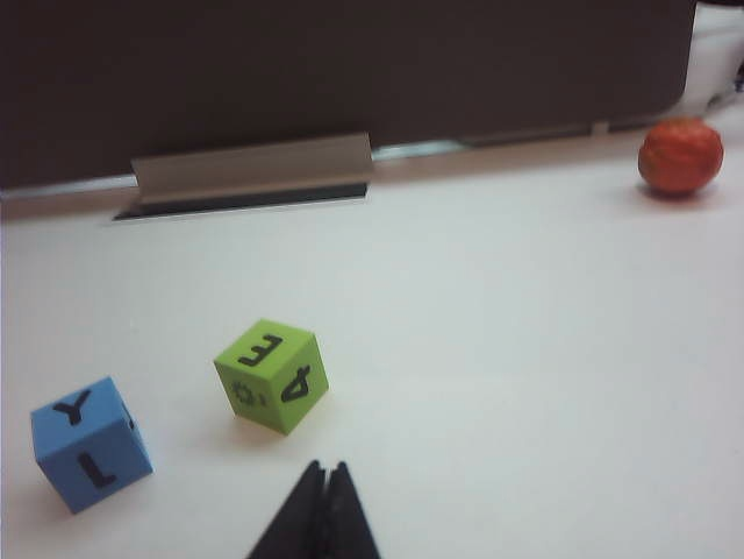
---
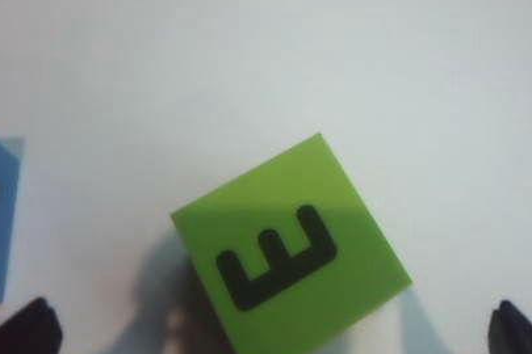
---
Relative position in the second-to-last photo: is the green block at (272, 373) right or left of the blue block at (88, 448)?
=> right
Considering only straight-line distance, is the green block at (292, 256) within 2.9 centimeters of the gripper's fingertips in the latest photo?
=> no
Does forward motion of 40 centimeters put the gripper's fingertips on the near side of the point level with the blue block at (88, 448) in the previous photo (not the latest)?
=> no
